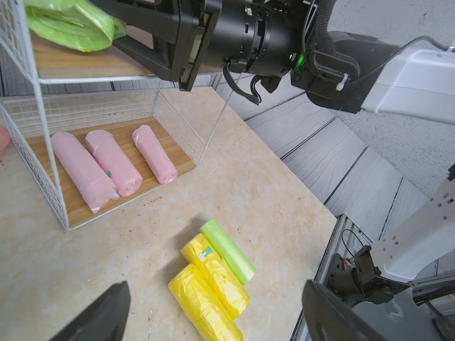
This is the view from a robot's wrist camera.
If the green roll near (227,250) were nudged slightly to the right in the image, would the gap between it and the pale pink roll near (95,185) in the photo shrink?
(A) yes
(B) no
-> B
If the frame stays fixed, which way must the picture move to put the separate pink roll near (148,145) in the centre, right or left?
(A) right
(B) left
-> A
Treated as a south-up map, would the pale pink roll near (95,185) lie to the south of the yellow roll near (199,302)?
(A) no
(B) yes
-> B
To decrease the gap between the pale pink roll near (95,185) and the yellow roll near (199,302) by moving only the pale pink roll near (95,185), do I sweep it right or left in the image?
(A) right
(B) left
-> A
